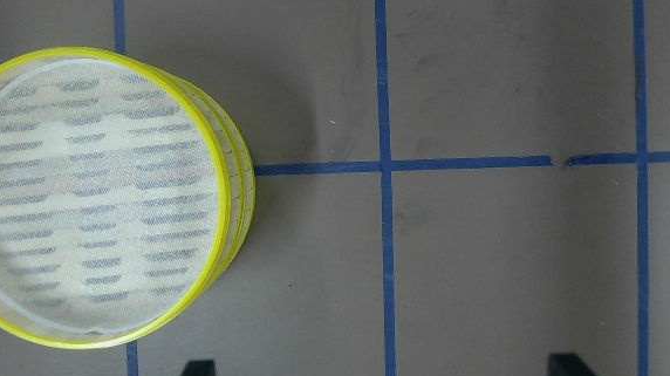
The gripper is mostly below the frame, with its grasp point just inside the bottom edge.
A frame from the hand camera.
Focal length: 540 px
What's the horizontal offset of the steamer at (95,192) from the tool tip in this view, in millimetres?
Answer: Looks like 200mm to the left.
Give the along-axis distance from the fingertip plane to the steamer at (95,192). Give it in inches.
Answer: Approximately 10.3in.
